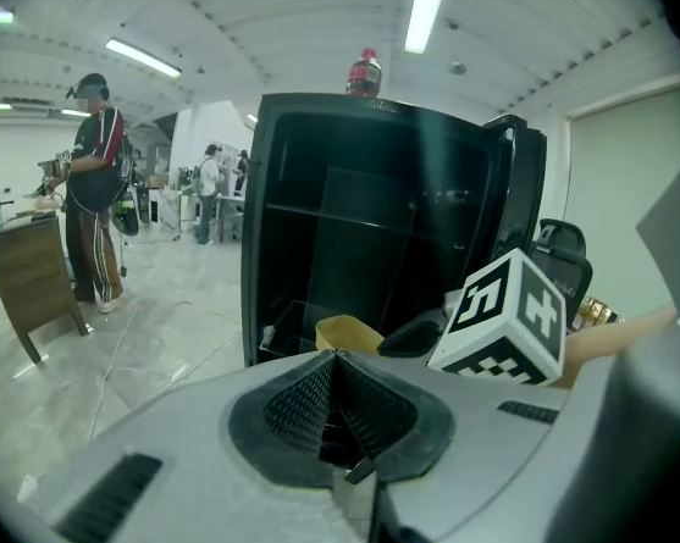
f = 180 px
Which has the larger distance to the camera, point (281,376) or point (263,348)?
Point (263,348), it's more distant.
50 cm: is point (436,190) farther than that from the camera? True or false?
False
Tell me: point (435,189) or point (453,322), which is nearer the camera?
Point (453,322), I think.
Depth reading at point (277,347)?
That's 40.0 cm.
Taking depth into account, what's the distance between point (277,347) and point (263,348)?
5.6 cm
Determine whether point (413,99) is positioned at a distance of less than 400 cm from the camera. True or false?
True
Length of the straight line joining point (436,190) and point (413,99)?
Around 309.8 cm.
